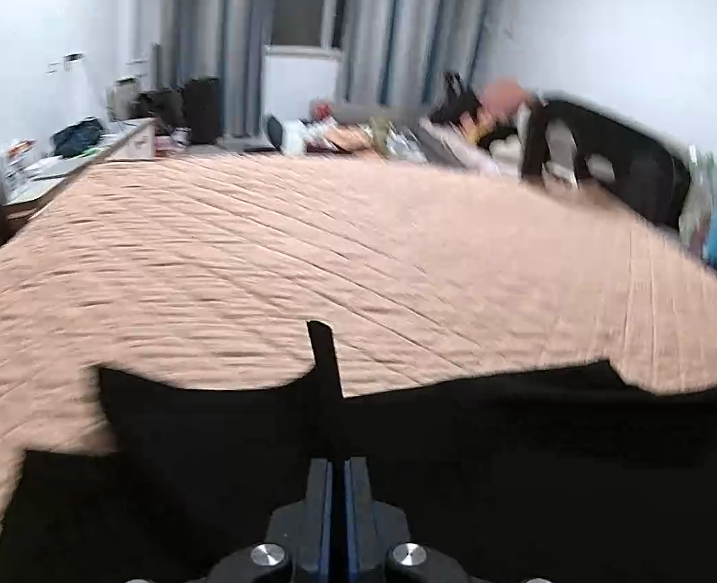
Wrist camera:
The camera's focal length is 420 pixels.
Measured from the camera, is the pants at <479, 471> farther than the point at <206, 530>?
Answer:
Yes.
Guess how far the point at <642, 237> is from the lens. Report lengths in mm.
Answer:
557
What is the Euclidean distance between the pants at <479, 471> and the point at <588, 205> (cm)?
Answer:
61.4
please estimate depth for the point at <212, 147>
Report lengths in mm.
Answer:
3519
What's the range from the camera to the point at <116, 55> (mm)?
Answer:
2473
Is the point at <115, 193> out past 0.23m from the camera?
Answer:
Yes.
